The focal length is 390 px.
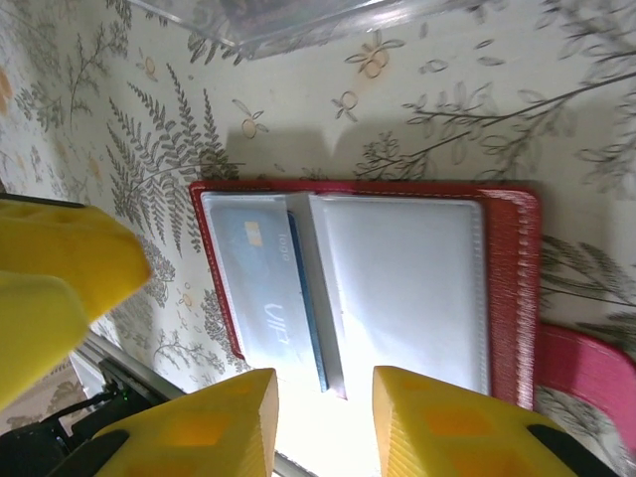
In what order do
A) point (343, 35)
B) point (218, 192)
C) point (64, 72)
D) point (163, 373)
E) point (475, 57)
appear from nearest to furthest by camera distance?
point (475, 57) < point (343, 35) < point (218, 192) < point (64, 72) < point (163, 373)

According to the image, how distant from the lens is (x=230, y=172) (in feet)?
0.588

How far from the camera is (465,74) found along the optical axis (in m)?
0.100

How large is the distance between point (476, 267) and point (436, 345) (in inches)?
1.32

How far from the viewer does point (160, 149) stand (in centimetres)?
21.2

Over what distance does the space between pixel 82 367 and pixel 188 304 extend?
0.439 meters

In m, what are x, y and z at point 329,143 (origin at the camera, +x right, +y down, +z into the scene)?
(0.003, -0.033, 0.137)

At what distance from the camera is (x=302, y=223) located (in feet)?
0.479

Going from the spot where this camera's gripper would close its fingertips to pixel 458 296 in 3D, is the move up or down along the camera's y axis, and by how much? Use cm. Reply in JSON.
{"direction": "up", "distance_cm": 1.8}

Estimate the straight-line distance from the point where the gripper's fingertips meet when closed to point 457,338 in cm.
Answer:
5.0

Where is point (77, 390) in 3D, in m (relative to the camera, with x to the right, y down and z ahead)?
(-0.412, 0.256, 0.647)

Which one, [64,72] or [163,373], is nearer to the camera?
[64,72]

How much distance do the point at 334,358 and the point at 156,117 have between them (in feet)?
0.497

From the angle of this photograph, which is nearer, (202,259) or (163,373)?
(202,259)

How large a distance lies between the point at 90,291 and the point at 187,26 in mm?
116

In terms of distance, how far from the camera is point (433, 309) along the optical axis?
124 mm

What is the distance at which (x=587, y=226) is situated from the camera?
9.5 centimetres

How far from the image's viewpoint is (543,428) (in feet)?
0.201

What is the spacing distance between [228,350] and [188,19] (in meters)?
0.185

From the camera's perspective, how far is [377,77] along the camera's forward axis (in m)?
0.116

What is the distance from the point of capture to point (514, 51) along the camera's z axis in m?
0.091

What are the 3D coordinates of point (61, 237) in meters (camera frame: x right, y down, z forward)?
(-0.075, 0.000, 0.110)

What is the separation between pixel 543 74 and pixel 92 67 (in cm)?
24.2

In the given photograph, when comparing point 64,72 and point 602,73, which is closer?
point 602,73

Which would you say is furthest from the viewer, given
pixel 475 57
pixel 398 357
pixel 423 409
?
pixel 398 357

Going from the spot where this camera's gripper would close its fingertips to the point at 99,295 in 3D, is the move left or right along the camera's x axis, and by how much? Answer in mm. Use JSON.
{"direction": "left", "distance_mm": 67}

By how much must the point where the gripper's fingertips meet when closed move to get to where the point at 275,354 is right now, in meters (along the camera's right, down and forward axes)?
(-0.023, 0.020, 0.091)
